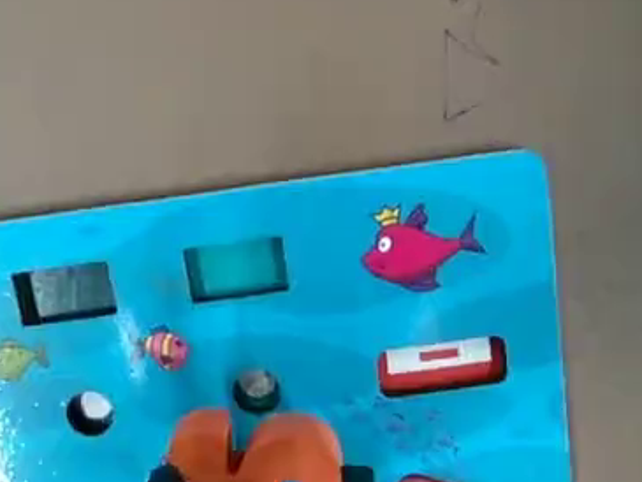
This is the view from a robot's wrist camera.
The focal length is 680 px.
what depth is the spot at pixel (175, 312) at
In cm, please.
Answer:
~17.8 cm
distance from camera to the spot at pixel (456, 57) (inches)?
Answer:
~6.8 in
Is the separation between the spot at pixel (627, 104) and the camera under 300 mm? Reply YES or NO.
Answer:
YES
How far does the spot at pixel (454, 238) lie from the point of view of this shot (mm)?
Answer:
~177 mm
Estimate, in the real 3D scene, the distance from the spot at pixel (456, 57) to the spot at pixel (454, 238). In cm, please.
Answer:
~4.6 cm
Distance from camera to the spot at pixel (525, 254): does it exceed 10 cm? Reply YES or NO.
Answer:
YES
